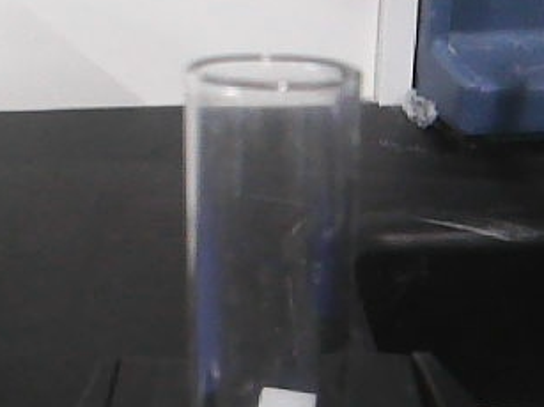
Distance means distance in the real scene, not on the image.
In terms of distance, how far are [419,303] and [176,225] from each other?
0.138 meters

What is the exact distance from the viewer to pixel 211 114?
93 mm

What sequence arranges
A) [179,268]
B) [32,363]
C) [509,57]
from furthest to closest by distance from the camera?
[509,57] > [179,268] > [32,363]

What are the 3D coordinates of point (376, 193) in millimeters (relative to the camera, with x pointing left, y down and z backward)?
(-61, -6, -515)

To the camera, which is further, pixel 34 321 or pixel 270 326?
pixel 34 321

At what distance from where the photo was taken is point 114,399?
0.102 metres

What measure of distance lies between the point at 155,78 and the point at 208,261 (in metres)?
0.555

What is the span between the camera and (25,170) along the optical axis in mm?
546

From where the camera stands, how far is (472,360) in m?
0.497

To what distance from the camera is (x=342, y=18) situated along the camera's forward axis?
630 millimetres

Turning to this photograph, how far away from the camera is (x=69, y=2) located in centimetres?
60.7

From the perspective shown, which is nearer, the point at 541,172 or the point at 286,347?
the point at 286,347

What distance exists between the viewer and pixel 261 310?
0.328 ft

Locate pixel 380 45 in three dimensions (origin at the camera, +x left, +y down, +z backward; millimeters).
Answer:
(-78, -115, -636)

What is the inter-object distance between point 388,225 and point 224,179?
393 millimetres

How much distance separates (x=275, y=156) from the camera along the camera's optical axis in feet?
0.308

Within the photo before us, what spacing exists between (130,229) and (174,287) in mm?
65

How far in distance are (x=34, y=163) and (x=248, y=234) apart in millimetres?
484

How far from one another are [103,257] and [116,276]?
0.79 inches

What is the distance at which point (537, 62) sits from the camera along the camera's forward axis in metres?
0.578

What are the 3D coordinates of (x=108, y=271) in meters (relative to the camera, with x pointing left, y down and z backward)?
(0.082, 0.035, -0.442)

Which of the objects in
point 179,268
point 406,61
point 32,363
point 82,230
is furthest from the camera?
point 406,61

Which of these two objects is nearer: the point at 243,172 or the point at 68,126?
the point at 243,172
